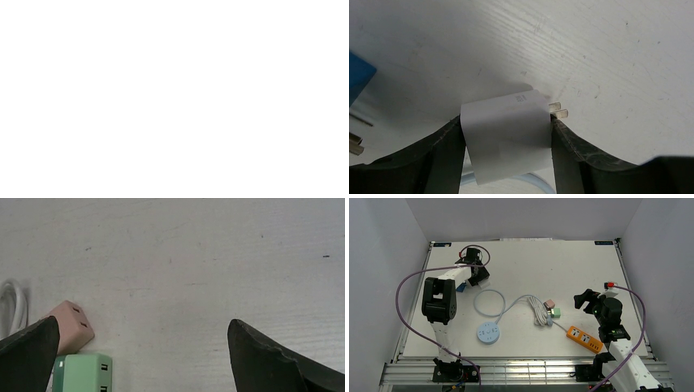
- How far across, left or right, is the green adapter at x=83, y=380 from the jaws (millimeters)? Digits only. Positive means left.
= 53
- left or right of the jaws: the pink adapter at x=70, y=327
= left
- Suppose you drive the end effector forward by 100mm. Would you still come up short of the pink adapter at x=70, y=327?
= no
- From the fingertips, how far forward (along the gripper axis) is the green adapter at x=83, y=380 (millimeters)? Digits only.
= 24
